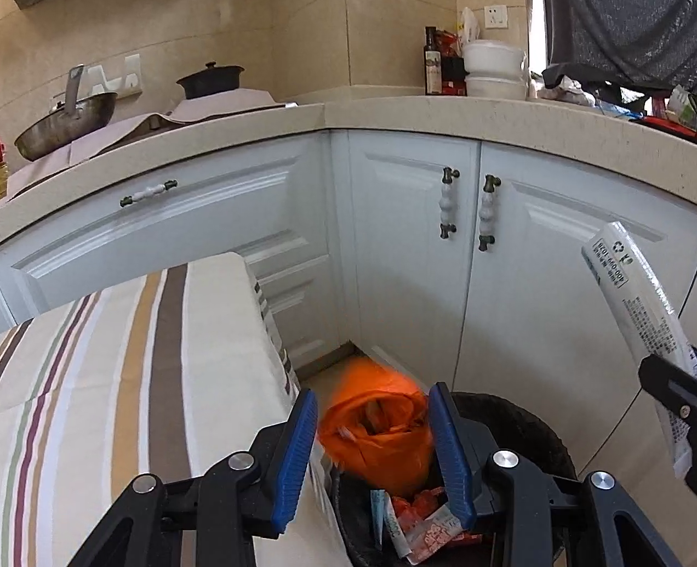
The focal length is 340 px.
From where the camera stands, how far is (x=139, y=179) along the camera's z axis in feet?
1.711

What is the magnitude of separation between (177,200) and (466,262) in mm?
550

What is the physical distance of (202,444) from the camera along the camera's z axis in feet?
0.562

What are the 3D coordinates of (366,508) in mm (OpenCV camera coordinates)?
(18, 278, 350)

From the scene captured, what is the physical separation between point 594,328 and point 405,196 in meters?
0.396

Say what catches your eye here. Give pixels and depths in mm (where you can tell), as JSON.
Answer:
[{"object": "crumpled orange bag", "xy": [375, 426]}, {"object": "striped bench", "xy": [93, 383], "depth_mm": 219}, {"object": "black bin", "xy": [531, 422], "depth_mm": 338}]

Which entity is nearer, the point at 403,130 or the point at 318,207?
the point at 403,130

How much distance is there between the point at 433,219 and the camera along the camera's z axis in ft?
1.861

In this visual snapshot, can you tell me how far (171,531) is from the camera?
5.9cm

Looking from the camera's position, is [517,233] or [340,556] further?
[517,233]

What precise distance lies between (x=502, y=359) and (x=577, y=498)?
531mm

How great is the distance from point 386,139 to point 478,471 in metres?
0.607

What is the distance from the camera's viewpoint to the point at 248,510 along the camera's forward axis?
63 mm

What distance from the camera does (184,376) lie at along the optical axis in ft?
0.736

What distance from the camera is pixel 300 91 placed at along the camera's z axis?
96.3 centimetres

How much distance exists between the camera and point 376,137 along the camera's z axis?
0.607m

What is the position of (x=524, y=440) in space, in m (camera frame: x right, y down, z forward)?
(0.219, 0.194, 0.347)

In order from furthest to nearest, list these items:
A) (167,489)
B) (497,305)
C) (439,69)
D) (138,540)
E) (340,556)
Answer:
(439,69)
(497,305)
(340,556)
(167,489)
(138,540)
